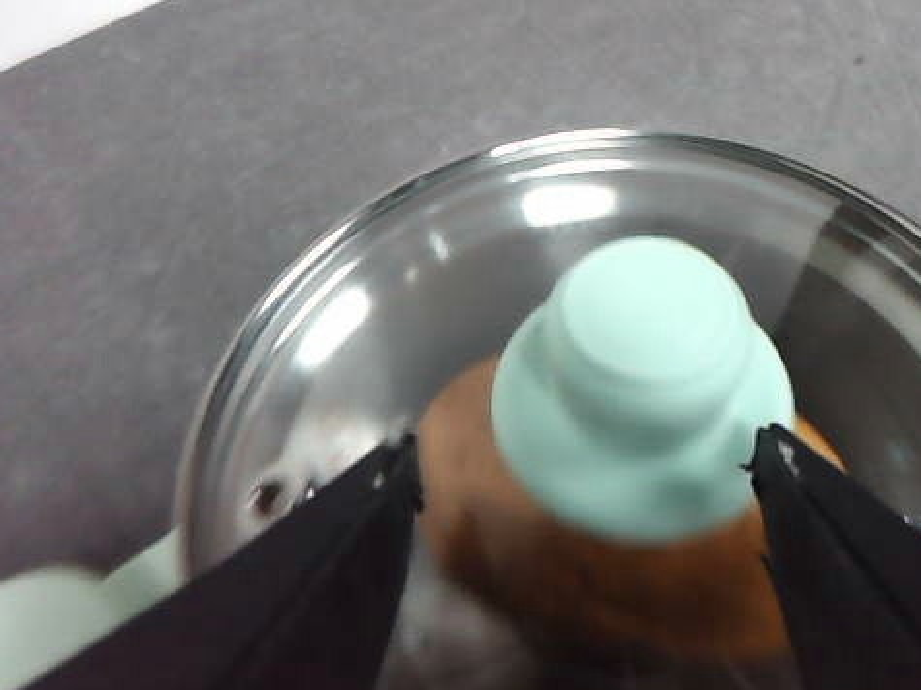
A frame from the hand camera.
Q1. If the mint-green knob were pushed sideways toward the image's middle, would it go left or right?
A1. left

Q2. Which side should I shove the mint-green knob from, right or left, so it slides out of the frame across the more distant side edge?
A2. right

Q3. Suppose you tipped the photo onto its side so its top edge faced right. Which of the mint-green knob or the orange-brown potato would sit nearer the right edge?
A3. the mint-green knob

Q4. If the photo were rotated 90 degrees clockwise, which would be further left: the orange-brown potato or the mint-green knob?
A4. the orange-brown potato

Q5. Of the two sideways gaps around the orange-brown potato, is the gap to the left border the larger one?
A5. yes

